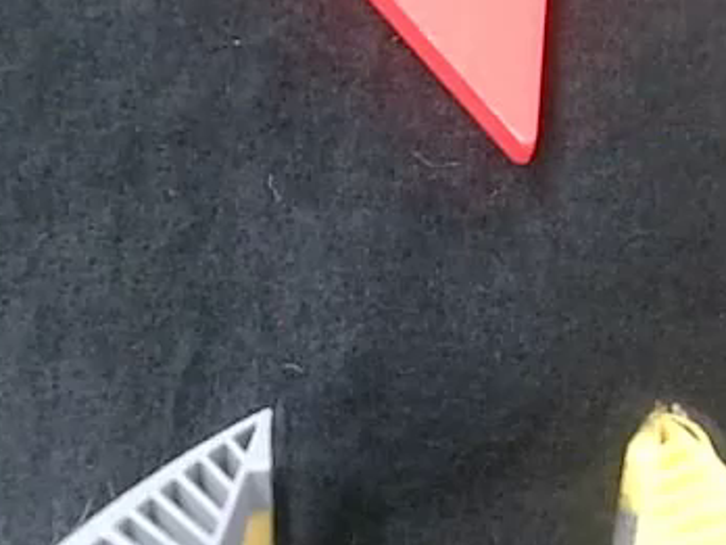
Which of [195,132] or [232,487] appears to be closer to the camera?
[232,487]

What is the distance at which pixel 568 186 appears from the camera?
0.142m

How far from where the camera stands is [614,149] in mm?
142

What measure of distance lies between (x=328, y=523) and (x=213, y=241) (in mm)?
44

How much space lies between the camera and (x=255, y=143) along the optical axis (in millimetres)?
142

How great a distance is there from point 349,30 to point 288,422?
0.059 meters

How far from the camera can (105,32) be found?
0.471ft

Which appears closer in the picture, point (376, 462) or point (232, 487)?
point (232, 487)

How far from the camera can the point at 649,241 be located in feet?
0.462

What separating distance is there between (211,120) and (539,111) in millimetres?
49

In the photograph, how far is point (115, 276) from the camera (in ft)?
0.458

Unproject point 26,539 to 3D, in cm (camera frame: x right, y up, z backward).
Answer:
(-4.9, -3.9, -13.5)

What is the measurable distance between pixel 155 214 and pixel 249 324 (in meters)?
0.022

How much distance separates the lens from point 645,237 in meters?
0.141

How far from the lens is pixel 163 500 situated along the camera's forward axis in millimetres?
103

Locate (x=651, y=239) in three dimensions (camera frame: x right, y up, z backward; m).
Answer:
(0.042, 0.005, -0.141)

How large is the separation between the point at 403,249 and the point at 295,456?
0.034m

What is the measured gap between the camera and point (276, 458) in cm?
13.6

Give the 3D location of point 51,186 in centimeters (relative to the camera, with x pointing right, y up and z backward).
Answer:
(-4.7, 1.3, -14.1)

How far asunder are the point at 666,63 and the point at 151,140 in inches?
3.06
